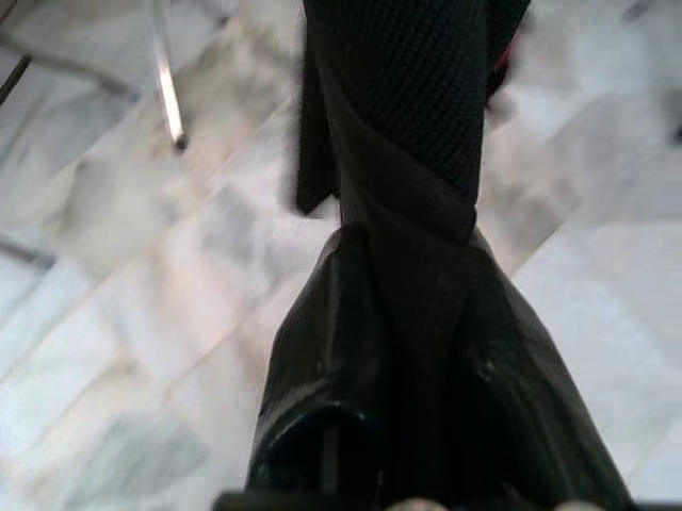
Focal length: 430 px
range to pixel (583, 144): 35 in
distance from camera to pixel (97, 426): 29 in
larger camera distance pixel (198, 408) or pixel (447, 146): Pixel (198, 408)
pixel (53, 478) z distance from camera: 28 in
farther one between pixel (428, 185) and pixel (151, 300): Pixel (151, 300)
